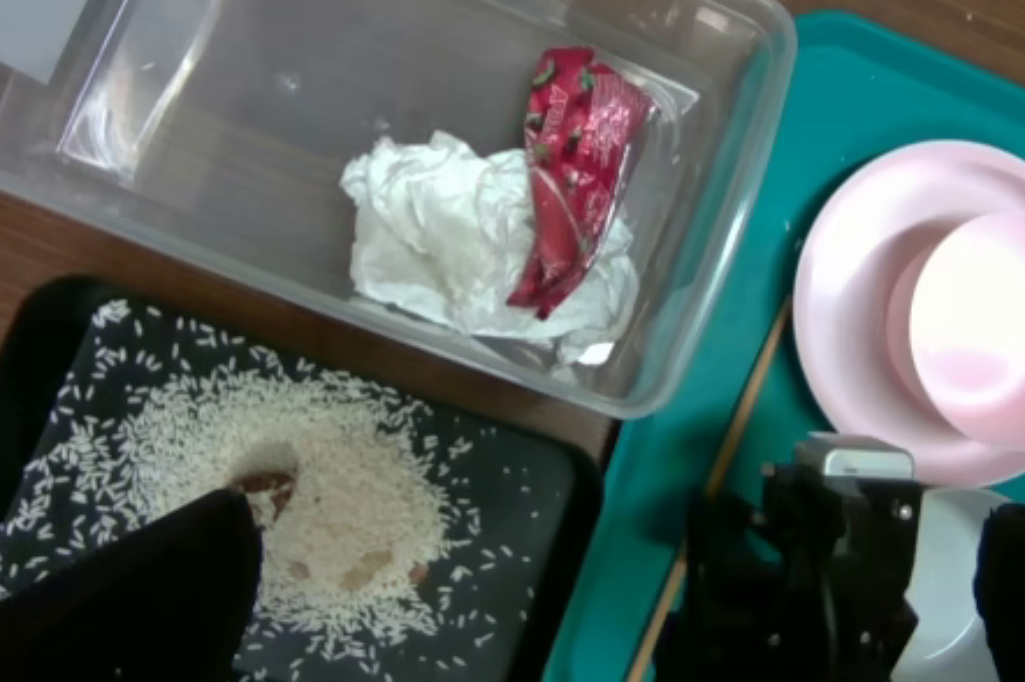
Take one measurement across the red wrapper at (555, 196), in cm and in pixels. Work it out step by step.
True size ≈ 12.1 cm
Edge pixels: (518, 304), (602, 65)
Apparent size = √((602 − 518)² + (304 − 65)²) = 253 px
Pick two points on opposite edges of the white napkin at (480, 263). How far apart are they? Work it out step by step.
True size ≈ 8.8 cm
Edge pixels: (461, 330), (514, 152)
Apparent size = √((514 − 461)² + (330 − 152)²) = 186 px
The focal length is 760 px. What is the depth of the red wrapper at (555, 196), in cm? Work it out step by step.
Distance = focal length × true size ÷ apparent size = 760 × 12.1 ÷ 253 = 36.3 cm
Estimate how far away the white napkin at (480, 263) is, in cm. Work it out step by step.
Distance = focal length × true size ÷ apparent size = 760 × 8.8 ÷ 186 = 36.0 cm
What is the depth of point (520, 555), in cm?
38.1
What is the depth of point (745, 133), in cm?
32.8
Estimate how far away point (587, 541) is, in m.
0.38
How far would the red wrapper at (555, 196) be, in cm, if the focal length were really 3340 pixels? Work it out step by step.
Distance = focal length × true size ÷ apparent size = 3340 × 12.1 ÷ 253 = 159.7 cm
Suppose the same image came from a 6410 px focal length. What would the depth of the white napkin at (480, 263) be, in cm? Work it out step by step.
Distance = focal length × true size ÷ apparent size = 6410 × 8.8 ÷ 186 = 303.3 cm
